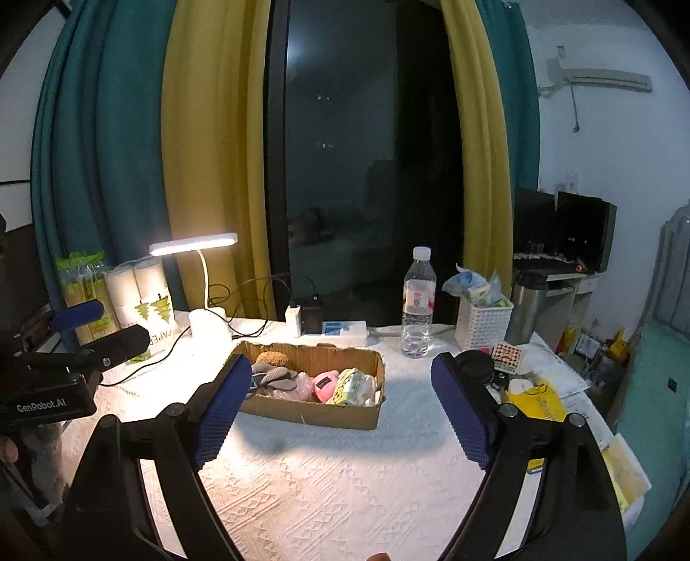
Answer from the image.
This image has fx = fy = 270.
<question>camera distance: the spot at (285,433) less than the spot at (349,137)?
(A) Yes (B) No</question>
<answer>A</answer>
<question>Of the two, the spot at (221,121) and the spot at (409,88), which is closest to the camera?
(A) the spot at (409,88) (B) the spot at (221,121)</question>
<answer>B</answer>
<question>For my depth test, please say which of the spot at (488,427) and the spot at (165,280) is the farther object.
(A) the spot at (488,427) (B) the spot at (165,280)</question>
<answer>B</answer>
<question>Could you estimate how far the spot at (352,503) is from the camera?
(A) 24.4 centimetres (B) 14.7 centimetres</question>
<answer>A</answer>
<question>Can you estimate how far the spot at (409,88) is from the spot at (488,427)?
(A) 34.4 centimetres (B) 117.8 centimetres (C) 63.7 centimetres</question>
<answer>B</answer>
